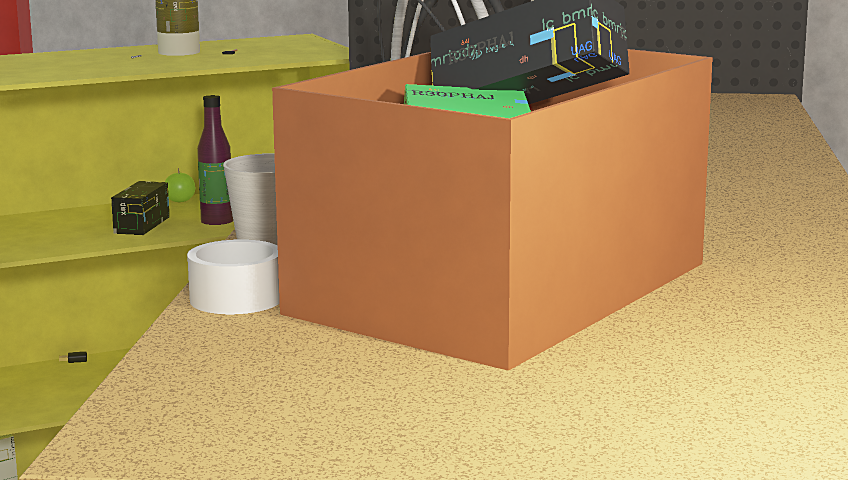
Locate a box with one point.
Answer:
(535, 49)

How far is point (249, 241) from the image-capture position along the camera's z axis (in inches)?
59.40

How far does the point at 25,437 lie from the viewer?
115.49 inches

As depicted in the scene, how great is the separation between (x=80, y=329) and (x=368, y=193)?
1714mm

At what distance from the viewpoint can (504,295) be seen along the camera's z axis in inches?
50.28

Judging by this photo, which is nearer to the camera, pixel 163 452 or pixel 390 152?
pixel 163 452

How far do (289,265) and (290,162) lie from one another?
10.1 cm

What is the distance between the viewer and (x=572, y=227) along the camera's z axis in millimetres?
1345

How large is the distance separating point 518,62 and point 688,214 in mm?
245

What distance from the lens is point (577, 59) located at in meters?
1.428

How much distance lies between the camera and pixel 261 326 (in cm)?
140.7

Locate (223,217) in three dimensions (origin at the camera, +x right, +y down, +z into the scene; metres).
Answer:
(-0.365, -0.041, 2.732)

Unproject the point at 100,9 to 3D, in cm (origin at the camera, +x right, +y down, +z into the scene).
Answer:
(-120.0, -85.5, 556.8)

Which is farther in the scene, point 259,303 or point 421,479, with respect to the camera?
point 259,303

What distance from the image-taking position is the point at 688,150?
1516mm

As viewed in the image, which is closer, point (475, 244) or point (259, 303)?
point (475, 244)

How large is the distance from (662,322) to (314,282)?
32.9 cm

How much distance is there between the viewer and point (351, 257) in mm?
1369
